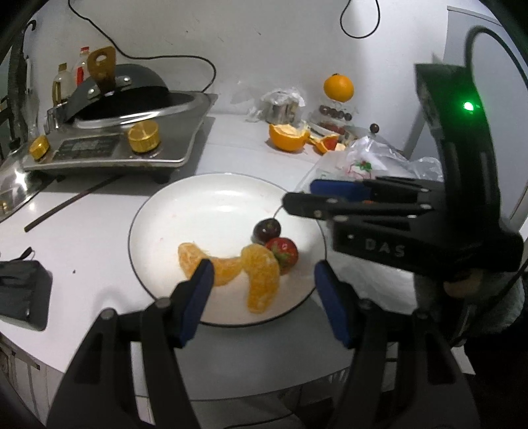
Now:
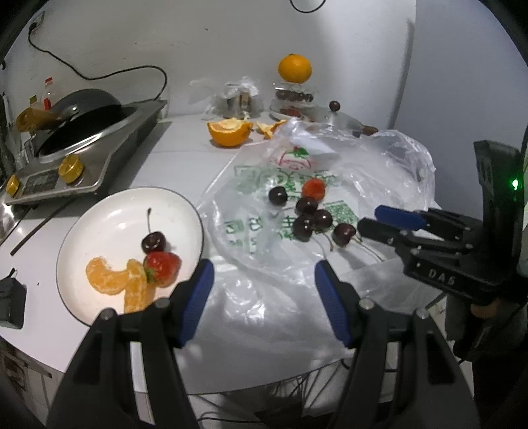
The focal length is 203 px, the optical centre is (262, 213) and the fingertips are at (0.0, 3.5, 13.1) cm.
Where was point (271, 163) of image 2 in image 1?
[342, 172]
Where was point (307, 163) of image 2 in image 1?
[367, 176]
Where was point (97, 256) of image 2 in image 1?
[187, 241]
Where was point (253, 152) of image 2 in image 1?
[331, 160]
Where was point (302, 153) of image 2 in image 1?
[367, 167]
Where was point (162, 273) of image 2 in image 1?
[292, 260]
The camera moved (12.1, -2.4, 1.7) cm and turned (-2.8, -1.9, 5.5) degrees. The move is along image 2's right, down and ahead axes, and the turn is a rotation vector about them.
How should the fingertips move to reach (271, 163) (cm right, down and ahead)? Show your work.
Same point in image 1: (342, 172)
Lens distortion: too large to triangulate
Depth: about 28.8 cm
Right of the camera = (x - centre x) * depth / focal length = (271 - 262) * 28.8 / 203 = 1.3 cm
Down from the camera = (y - centre y) * depth / focal length = (163 - 213) * 28.8 / 203 = -7.1 cm
Offset = (right, down, depth) - fingertips = (1.3, -7.1, 28.8) - (0.0, 3.5, 13.1) = (1.3, -10.6, 15.7) cm
Would the fingertips close on that exact spot? no
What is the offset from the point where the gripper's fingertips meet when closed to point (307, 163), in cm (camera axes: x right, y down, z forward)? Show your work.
Same point in image 1: (367, 176)
Lens distortion: too large to triangulate
Depth: about 29.1 cm
Right of the camera: about 6.6 cm
Down from the camera: about -7.3 cm
Offset = (right, down, depth) - fingertips = (6.6, -7.3, 29.1) - (0.0, 3.5, 13.1) = (6.6, -10.8, 16.0) cm
Would the fingertips close on that exact spot? no
